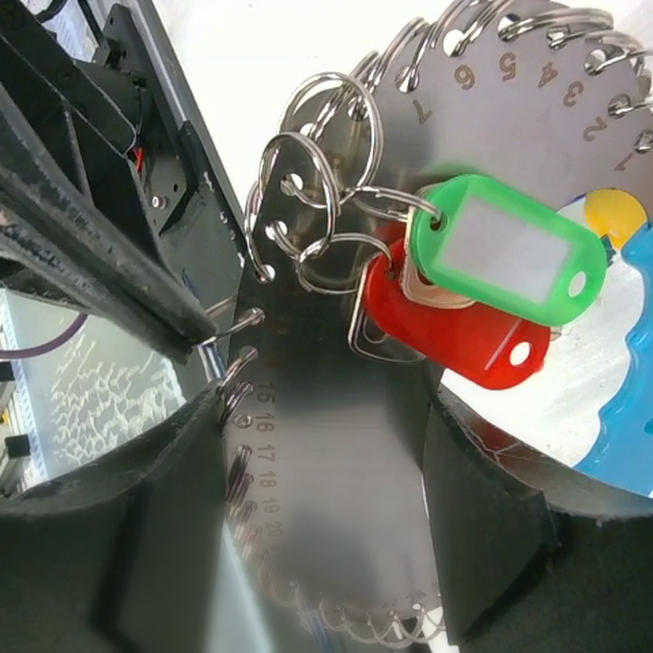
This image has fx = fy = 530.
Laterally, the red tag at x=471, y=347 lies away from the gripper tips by 3.1 cm right.
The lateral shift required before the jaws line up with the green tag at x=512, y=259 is 3.6 cm right.
